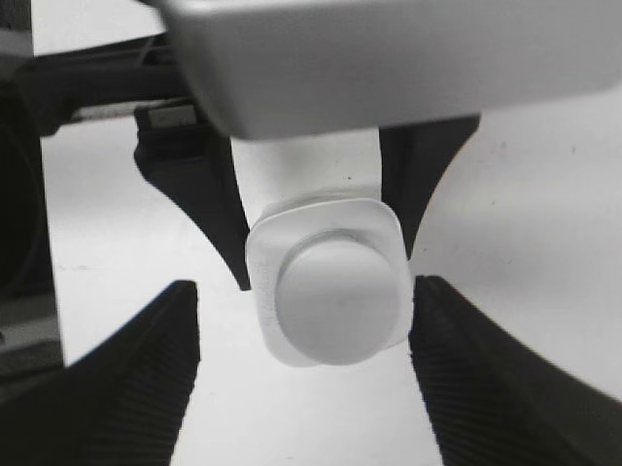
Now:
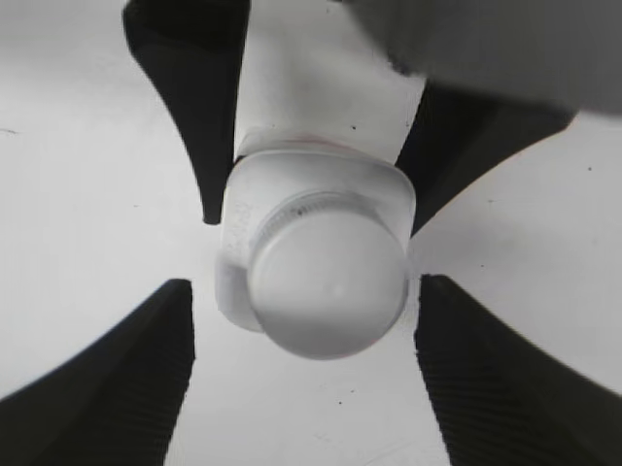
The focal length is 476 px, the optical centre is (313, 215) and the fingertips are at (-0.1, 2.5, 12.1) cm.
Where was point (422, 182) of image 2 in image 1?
[396, 203]
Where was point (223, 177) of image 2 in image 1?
[241, 249]
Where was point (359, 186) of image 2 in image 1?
[344, 223]
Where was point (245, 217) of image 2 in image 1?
[265, 274]
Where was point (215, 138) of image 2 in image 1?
[222, 221]
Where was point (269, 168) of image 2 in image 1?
[272, 230]
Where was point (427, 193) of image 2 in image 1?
[401, 210]
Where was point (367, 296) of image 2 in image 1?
[367, 301]
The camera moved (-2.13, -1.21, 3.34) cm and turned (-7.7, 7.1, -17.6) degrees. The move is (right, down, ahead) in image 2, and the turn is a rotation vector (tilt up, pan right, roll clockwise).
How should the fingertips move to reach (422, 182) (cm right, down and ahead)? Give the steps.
Match in image 1: (396, 203)
Lens distortion: small
With the camera's turn undone = (396, 203) rotated by (7.7, -7.1, 17.6) degrees = (347, 157)
Parallax in x = 347 - 422 = -75 px
Pixels from centre = 347 - 313 = 34 px
Depth = (focal length * move right - pixels from centre * move ahead) / parallax = (476 * (-2.13) - 34 * 3.34) / (-75) = (-1013.88 - 113.56) / (-75) = -1127.44 / (-75) = 15.0 cm
Right of the camera = (x - centre x) * depth / focal length = (422 - 313) * 15.0 / 476 = 3.4 cm
Down from the camera = (y - centre y) * depth / focal length = (182 - 215) * 15.0 / 476 = -1.0 cm
Offset = (right, down, depth) - fingertips = (3.4, -1.0, 15.0) - (-0.1, 2.5, 12.1) = (3.5, -3.5, 2.9) cm
Between the fingers? no
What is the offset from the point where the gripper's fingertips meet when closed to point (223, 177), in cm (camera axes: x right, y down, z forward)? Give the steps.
Match in image 1: (241, 249)
Lens distortion: small
With the camera's turn undone = (241, 249) rotated by (7.7, -7.1, 17.6) degrees = (182, 153)
Parallax in x = 182 - 223 = -41 px
Pixels from centre = 182 - 313 = -131 px
Depth = (focal length * move right - pixels from centre * move ahead) / parallax = (476 * (-2.13) - (-131) * 3.34) / (-41) = (-1013.88 - (-437.54)) / (-41) = -576.34 / (-41) = 14.1 cm
Right of the camera = (x - centre x) * depth / focal length = (223 - 313) * 14.1 / 476 = -2.7 cm
Down from the camera = (y - centre y) * depth / focal length = (177 - 215) * 14.1 / 476 = -1.1 cm
Offset = (right, down, depth) - fingertips = (-2.7, -1.1, 14.1) - (-0.1, 2.5, 12.1) = (-2.6, -3.6, 2.0) cm
Between the fingers? no
